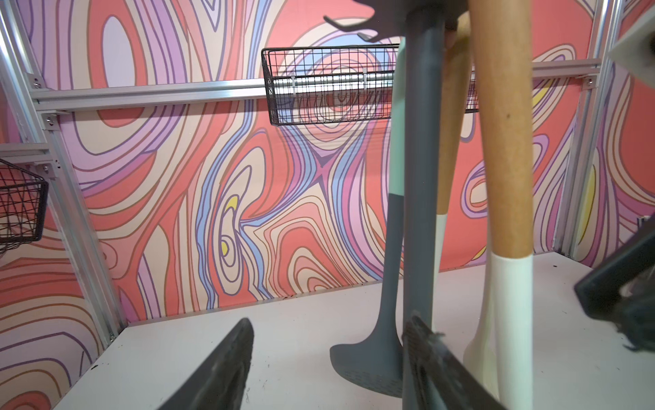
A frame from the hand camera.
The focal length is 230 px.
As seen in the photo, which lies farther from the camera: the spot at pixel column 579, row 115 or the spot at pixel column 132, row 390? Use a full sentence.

Between the spot at pixel column 579, row 115 and the spot at pixel column 132, row 390, the object deeper in the scene is the spot at pixel column 579, row 115.

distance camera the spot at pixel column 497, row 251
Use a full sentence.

The spot at pixel column 497, row 251 is at a depth of 4.1 inches.

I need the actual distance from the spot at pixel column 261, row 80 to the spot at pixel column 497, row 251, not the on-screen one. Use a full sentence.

The spot at pixel column 261, row 80 and the spot at pixel column 497, row 251 are 19.2 inches apart.

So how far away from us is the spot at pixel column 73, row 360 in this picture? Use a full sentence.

The image puts the spot at pixel column 73, row 360 at a depth of 17.6 inches.

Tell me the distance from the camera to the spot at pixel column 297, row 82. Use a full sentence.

The estimated depth of the spot at pixel column 297, row 82 from the camera is 18.3 inches.

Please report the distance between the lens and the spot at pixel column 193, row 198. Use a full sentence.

From where the picture was taken, the spot at pixel column 193, row 198 is about 20.4 inches away.

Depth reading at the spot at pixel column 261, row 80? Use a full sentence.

Along the camera's viewing axis, the spot at pixel column 261, row 80 is 18.3 inches out.

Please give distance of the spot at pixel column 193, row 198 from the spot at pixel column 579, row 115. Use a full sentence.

The spot at pixel column 193, row 198 and the spot at pixel column 579, row 115 sit about 39.0 inches from each other.

